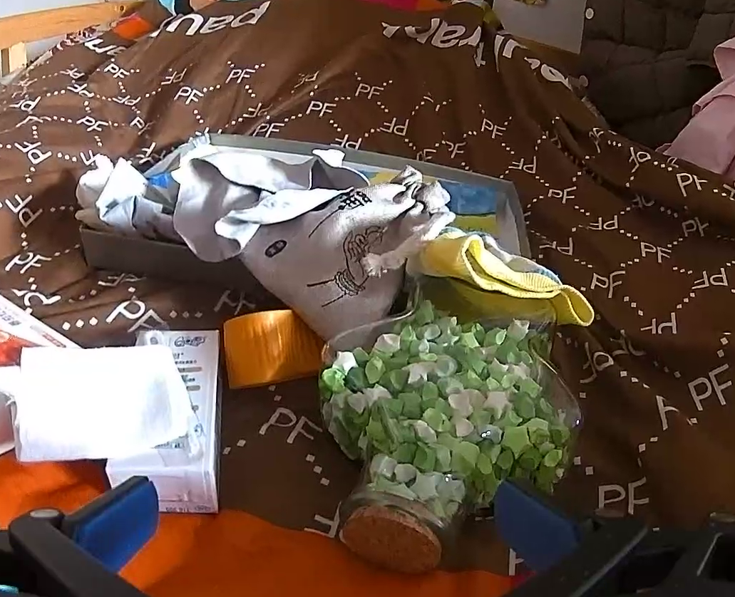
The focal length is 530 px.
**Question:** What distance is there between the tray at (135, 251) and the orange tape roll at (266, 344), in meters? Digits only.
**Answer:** 0.153

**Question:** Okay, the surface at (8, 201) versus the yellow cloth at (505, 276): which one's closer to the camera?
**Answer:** yellow cloth at (505, 276)

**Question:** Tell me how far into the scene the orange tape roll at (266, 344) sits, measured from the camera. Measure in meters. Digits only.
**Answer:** 0.292

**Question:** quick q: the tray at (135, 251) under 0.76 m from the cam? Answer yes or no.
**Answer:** yes

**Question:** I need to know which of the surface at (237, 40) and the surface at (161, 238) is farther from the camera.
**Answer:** surface at (237, 40)

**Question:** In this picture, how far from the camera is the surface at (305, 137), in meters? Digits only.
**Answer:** 0.614

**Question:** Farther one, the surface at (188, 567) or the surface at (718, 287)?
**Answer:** surface at (718, 287)

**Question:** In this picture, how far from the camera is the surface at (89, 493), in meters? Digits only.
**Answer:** 0.222

